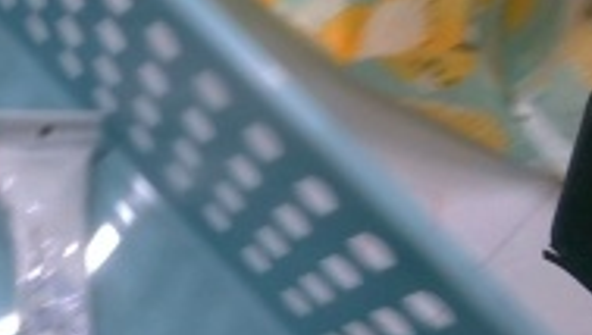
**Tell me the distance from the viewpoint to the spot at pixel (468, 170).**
22.8 cm

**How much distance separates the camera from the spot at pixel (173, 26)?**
13.3 cm

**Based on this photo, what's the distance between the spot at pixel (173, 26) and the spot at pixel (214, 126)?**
2.5 cm

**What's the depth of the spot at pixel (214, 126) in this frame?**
14.7 cm

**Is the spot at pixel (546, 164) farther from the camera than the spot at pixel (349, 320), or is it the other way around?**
the spot at pixel (546, 164)

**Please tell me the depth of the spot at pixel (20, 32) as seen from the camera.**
19.4 cm

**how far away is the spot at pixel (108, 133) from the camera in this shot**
19.5 cm

